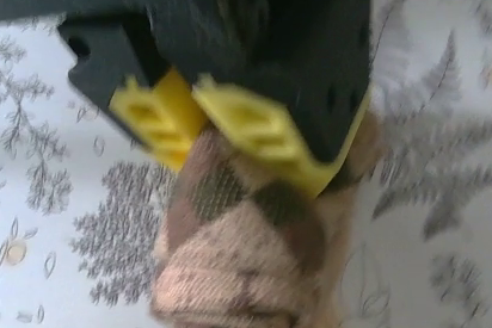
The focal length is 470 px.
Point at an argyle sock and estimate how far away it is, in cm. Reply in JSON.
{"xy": [241, 245], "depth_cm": 11.1}
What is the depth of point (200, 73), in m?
0.093
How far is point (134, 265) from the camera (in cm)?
16.7
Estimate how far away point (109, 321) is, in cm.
16.0
